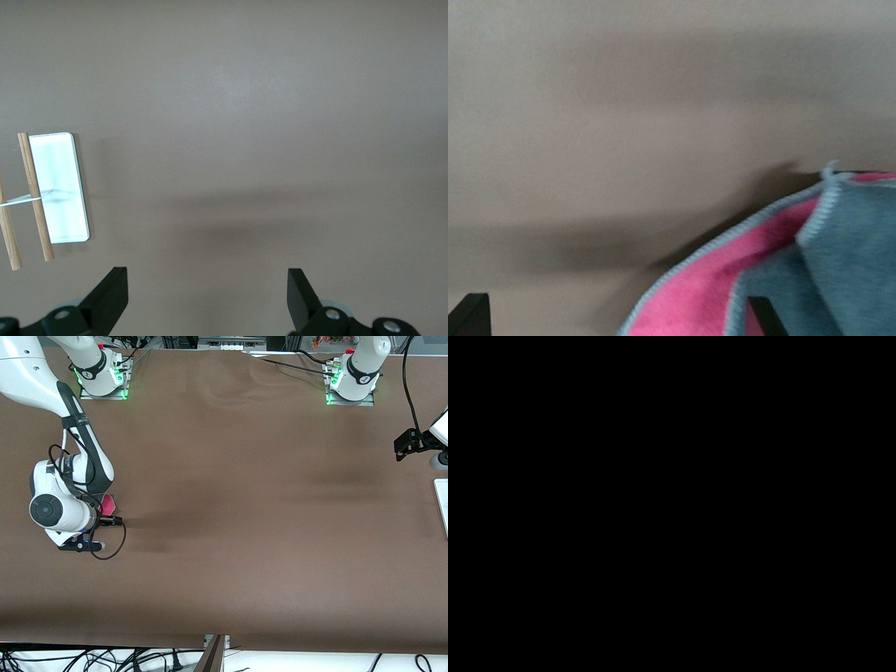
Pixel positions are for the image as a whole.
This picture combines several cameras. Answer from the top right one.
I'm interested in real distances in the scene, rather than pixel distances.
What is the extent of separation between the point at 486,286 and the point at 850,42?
0.700ft

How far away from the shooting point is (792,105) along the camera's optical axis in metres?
0.206

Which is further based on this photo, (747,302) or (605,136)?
(605,136)

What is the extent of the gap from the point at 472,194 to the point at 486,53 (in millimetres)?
68

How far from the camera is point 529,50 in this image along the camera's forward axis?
0.604 ft

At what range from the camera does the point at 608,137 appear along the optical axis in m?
0.201

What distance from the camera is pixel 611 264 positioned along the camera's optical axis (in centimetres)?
22.5

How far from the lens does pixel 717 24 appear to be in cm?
18.9

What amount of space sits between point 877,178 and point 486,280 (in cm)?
20.2

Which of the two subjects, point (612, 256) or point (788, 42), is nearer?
point (788, 42)

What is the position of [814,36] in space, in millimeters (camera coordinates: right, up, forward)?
(64, 59, 195)

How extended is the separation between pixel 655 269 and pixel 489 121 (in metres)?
0.110

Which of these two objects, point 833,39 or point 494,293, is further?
point 494,293

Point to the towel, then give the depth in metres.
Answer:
(851, 269), 0.206 metres

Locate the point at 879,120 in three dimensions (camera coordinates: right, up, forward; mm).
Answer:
(100, 23, 213)

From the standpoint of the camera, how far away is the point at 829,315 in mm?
226

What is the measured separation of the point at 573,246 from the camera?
21.9 cm

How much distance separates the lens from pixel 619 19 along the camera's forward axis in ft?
0.603
